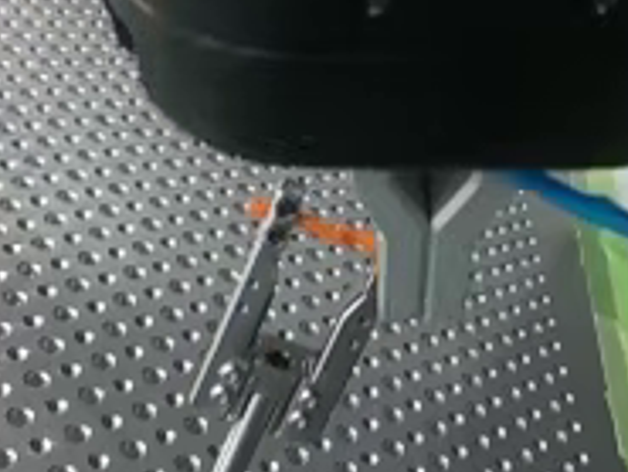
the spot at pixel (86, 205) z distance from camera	48 centimetres
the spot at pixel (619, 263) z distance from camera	62 centimetres
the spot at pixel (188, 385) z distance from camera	40 centimetres
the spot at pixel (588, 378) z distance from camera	51 centimetres
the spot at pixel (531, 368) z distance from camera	49 centimetres
